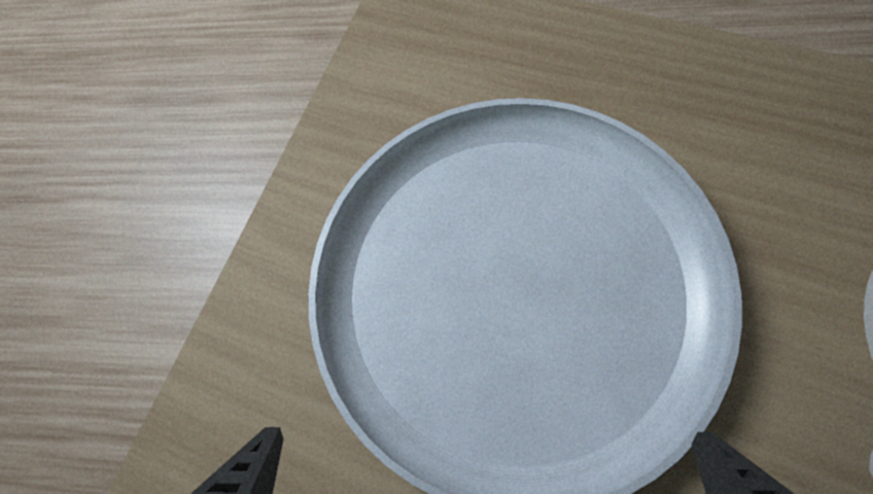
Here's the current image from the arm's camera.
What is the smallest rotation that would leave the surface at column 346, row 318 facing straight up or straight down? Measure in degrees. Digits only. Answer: 28
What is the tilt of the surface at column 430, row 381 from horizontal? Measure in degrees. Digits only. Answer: 0
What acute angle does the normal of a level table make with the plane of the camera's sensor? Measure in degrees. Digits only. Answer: 71
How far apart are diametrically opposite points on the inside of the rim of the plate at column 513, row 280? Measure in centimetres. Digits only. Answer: 13.2
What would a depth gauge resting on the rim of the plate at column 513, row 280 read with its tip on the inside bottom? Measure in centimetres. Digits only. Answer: 1.0
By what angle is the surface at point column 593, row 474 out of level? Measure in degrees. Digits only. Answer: 36
